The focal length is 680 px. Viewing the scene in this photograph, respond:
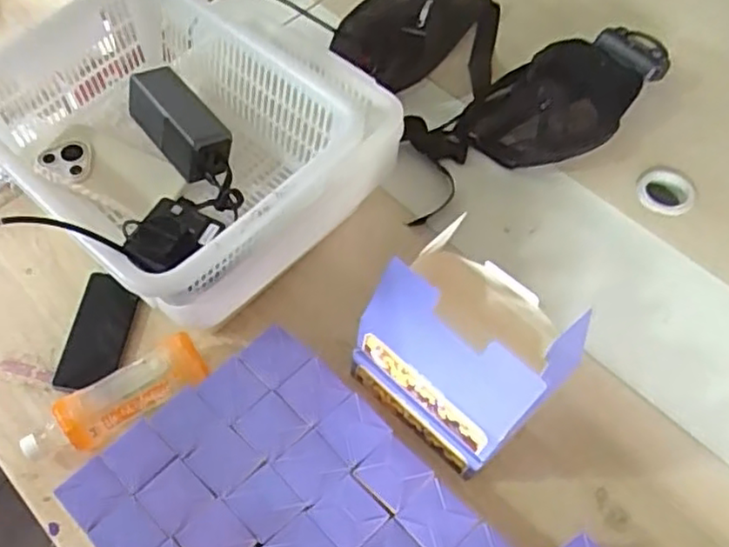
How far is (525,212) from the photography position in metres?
0.953

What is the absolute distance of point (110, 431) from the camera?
2.314 ft

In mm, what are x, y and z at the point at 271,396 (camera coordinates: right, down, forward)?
(-103, 136, 731)

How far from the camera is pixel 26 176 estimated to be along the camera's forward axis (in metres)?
0.595

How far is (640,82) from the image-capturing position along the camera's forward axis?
1.059 m

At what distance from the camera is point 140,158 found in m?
0.730

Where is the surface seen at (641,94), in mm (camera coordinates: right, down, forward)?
(386, -250, 1067)

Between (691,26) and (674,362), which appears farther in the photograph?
(691,26)

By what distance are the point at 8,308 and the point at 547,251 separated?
0.703 metres

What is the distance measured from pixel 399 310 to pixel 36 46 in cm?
47.5

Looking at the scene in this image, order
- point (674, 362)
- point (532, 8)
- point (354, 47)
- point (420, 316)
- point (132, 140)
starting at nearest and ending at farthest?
point (420, 316)
point (132, 140)
point (674, 362)
point (354, 47)
point (532, 8)

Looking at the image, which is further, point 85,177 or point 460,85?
point 460,85

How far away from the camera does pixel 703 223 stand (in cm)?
96.8

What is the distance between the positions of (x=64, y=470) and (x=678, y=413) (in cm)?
69.5

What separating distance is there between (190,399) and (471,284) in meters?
0.322

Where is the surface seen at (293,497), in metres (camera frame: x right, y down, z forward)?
(-0.073, 0.228, 0.665)

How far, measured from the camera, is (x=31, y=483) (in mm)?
706

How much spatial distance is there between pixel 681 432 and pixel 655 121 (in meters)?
0.476

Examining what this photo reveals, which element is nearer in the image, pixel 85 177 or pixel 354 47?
pixel 85 177

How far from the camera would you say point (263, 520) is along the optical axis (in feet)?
2.130

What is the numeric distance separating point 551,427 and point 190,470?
39.4 cm

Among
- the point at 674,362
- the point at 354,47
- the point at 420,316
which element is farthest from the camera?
the point at 354,47

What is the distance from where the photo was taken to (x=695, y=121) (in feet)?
3.490
